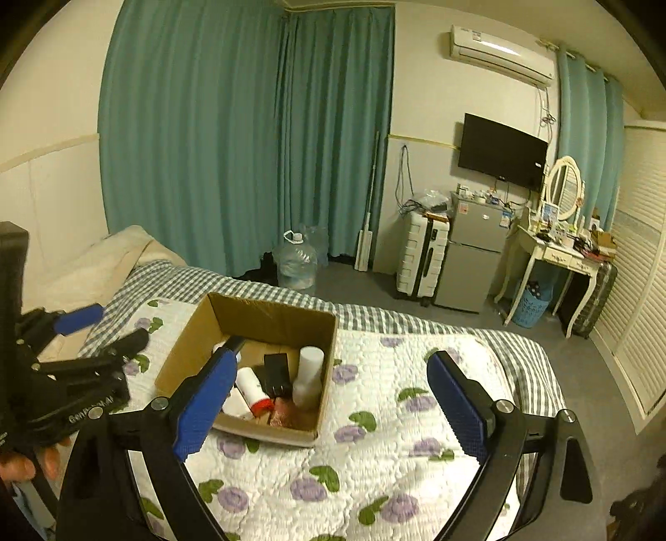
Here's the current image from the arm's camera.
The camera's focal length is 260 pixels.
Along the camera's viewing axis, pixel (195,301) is 0.53 meters out.
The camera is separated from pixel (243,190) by 1.70 meters.
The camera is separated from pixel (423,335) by 0.47 meters.
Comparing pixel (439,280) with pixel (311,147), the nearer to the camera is pixel (439,280).
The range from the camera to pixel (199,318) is 0.37 meters.
